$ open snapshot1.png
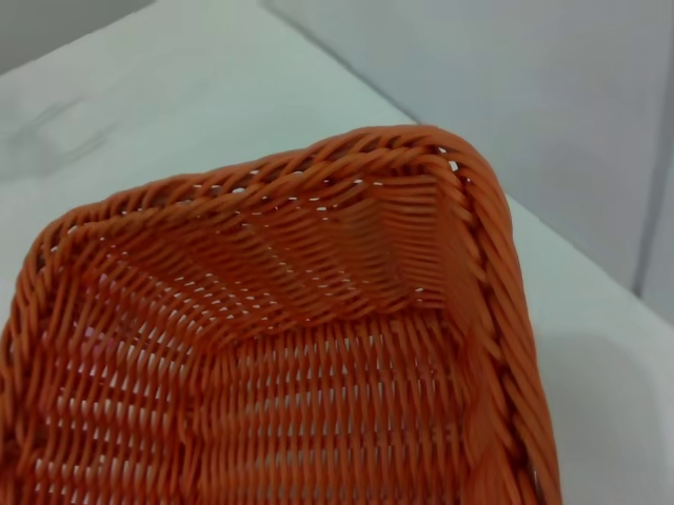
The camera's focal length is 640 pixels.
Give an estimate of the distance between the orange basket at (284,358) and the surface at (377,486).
0.092 m.

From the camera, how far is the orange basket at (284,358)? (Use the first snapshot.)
0.365 m.

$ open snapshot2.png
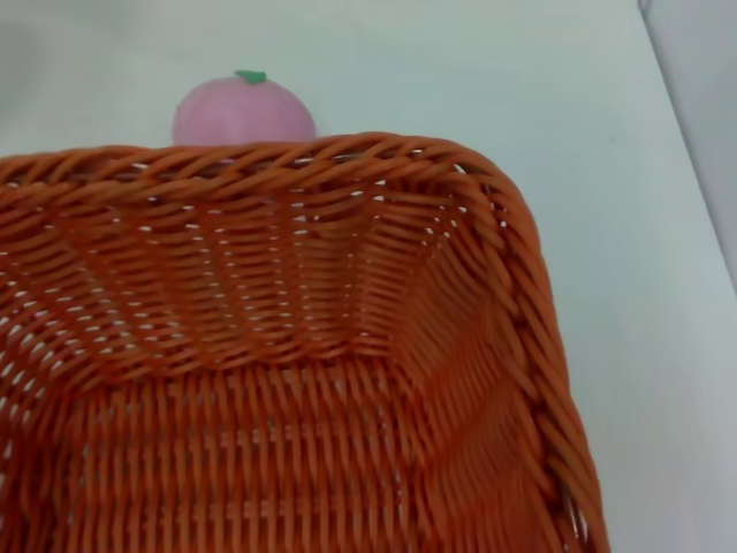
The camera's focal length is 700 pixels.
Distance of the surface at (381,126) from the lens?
0.397 m.

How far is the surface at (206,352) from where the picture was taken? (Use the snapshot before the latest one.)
0.369 m.

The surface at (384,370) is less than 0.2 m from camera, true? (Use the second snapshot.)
No.

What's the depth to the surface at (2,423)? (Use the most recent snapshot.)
0.272 m.

